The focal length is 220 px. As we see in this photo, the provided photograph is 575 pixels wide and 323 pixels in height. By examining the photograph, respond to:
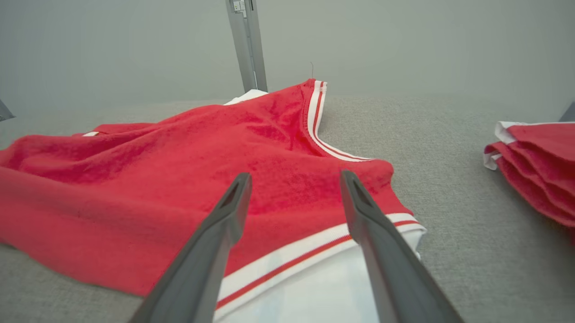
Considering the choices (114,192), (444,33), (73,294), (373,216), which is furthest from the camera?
(444,33)

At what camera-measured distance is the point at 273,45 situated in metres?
0.61

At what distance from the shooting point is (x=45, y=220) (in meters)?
0.17

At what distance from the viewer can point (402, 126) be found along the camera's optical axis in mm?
271

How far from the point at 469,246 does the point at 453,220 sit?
2.1 cm

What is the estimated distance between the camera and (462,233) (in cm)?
15.7

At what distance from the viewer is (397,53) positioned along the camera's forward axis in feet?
1.95

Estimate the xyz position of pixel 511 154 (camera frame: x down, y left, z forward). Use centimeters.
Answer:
(-0.5, -19.1, 17.8)

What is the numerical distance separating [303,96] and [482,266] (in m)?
0.23

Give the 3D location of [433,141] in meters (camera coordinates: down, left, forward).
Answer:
(-0.020, -0.165, 0.243)

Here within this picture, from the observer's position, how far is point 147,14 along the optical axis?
0.57 meters

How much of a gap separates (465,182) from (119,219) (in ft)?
0.94

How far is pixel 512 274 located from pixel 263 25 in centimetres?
65.7

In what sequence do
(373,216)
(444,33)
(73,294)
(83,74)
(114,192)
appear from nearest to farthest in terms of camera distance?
(373,216), (73,294), (114,192), (444,33), (83,74)

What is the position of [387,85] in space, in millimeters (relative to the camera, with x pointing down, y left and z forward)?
(-220, -300, 646)

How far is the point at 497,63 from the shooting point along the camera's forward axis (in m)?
0.57

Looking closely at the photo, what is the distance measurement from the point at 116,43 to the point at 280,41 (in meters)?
0.47

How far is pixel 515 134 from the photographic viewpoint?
0.18 meters

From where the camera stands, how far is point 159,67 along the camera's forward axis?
2.163 ft

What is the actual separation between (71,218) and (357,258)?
8.55 inches

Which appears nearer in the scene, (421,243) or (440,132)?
(421,243)

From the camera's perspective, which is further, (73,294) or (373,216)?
(73,294)
